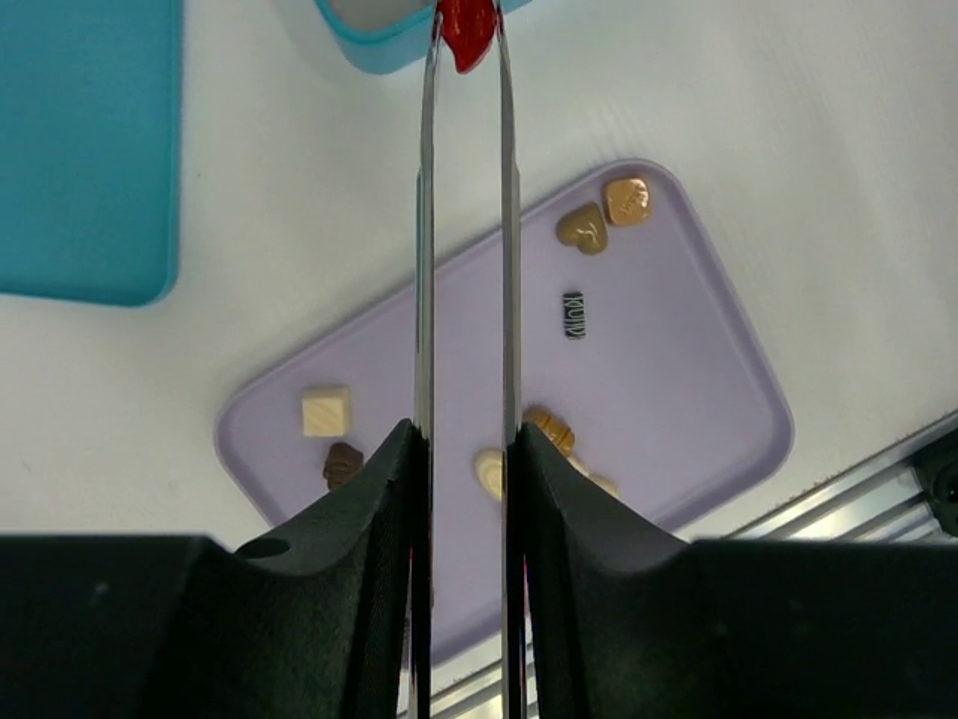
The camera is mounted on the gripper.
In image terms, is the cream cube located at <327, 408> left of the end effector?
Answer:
Yes.
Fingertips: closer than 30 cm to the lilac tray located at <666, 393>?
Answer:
Yes.
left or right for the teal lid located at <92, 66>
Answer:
left
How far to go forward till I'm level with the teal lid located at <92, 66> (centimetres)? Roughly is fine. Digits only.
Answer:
23
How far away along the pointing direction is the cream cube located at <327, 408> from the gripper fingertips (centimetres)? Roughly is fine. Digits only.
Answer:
11
